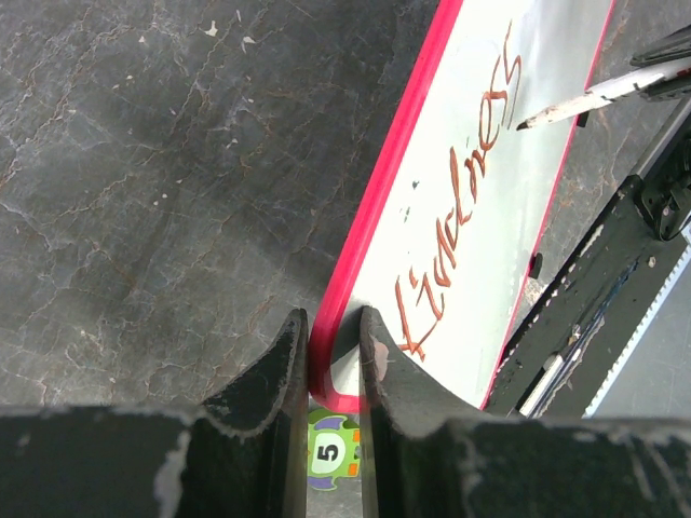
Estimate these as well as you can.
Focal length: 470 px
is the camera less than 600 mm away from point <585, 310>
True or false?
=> True.
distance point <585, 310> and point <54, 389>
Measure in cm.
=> Approximately 45.4 cm.
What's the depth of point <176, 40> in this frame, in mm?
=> Approximately 305 mm.
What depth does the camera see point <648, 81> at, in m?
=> Approximately 0.198 m.
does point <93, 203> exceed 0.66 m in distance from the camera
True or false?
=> False.
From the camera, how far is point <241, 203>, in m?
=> Approximately 0.324 m.
